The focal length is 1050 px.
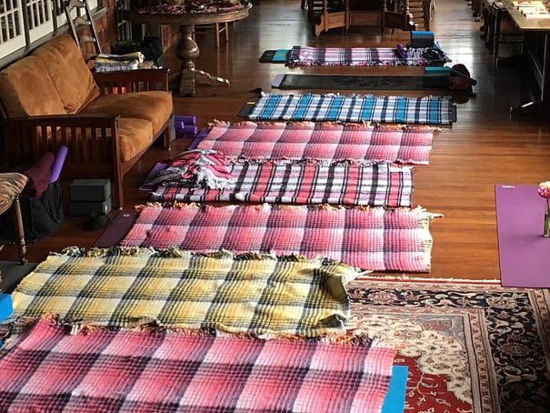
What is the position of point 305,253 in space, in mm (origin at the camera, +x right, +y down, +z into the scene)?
(157, 241, 5441)

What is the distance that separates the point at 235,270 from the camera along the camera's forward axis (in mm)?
5170

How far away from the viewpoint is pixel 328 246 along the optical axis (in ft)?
18.1

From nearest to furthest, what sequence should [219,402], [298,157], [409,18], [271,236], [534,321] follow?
[219,402] → [534,321] → [271,236] → [298,157] → [409,18]

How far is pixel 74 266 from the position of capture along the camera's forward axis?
5.26 m

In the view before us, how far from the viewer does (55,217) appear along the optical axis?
594 cm

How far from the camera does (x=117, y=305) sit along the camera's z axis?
4.77 metres

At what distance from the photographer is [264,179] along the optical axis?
21.8 feet

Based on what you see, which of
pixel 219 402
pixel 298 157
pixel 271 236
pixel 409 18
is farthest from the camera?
pixel 409 18

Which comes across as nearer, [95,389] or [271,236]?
[95,389]

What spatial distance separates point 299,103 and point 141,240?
3.24 metres

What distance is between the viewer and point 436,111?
8.35m

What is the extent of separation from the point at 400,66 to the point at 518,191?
12.9 feet

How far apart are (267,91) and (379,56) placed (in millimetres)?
1872

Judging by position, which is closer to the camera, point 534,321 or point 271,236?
point 534,321

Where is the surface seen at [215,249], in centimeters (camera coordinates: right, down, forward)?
(-31, 22, 549)

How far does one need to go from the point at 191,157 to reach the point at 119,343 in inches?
104

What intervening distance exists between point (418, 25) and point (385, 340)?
849 cm

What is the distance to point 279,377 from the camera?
4.11m

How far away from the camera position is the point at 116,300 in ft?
15.8

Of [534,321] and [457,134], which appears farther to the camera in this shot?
[457,134]

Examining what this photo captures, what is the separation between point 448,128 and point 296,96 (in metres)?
1.46

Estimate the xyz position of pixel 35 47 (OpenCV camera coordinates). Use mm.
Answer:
(-1634, -1084, 7139)
